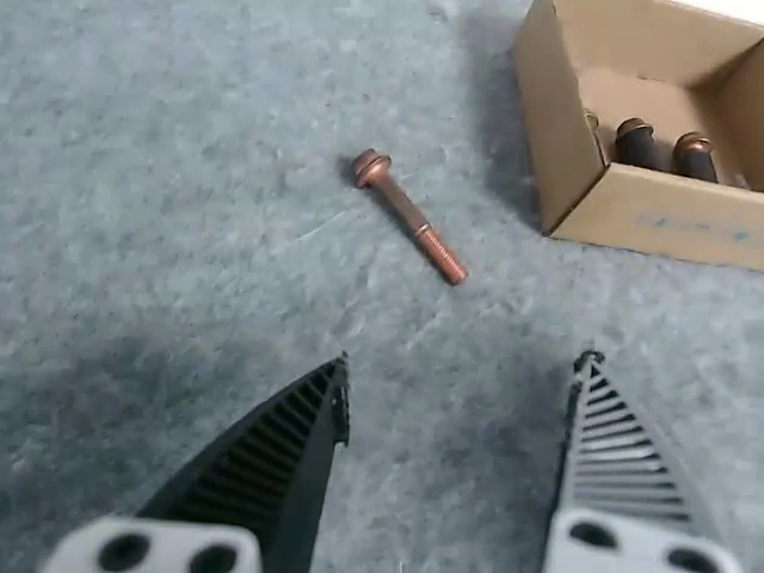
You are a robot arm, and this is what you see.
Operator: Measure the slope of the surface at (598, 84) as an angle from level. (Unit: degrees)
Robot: 1
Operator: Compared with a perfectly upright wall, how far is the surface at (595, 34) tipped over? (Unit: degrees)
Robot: 0
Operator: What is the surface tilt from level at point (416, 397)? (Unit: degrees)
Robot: 0
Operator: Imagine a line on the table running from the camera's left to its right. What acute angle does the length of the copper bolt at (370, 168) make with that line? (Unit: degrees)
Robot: 46
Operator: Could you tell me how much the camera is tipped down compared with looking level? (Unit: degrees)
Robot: 56
